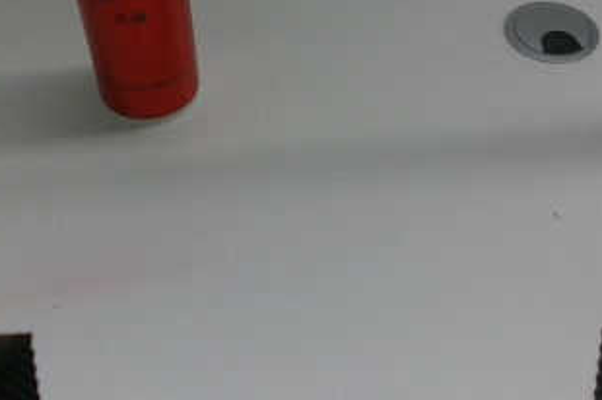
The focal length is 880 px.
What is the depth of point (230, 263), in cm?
42.3
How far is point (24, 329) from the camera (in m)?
0.399
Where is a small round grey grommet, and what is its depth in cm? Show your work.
Position in the image: (550, 28)
Endpoints: (505, 33), (599, 33)
Apparent span = 599 - 505 = 94 px
Real span ≈ 5.6 cm
Depth = focal length · real span / apparent span = 880 · 5.6 / 94 = 52.4 cm
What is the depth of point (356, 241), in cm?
43.1
